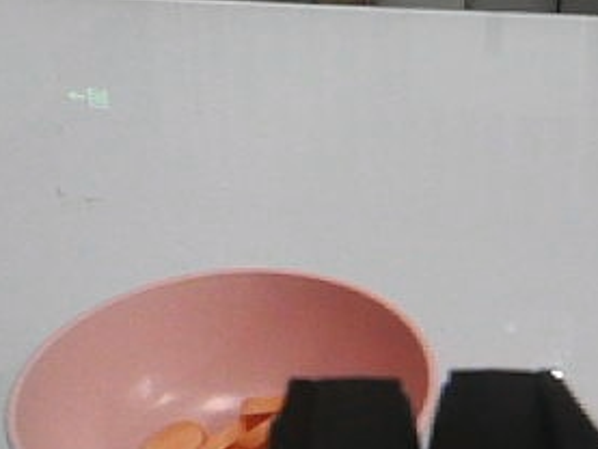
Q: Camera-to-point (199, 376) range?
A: Approximately 40.0 cm.
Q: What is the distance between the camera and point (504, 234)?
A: Approximately 53.6 cm.
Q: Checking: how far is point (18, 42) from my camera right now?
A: Approximately 83.9 cm.
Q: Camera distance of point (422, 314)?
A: Approximately 47.4 cm.
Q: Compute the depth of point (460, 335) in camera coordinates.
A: Approximately 45.9 cm.
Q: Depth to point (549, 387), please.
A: Approximately 10.6 cm.
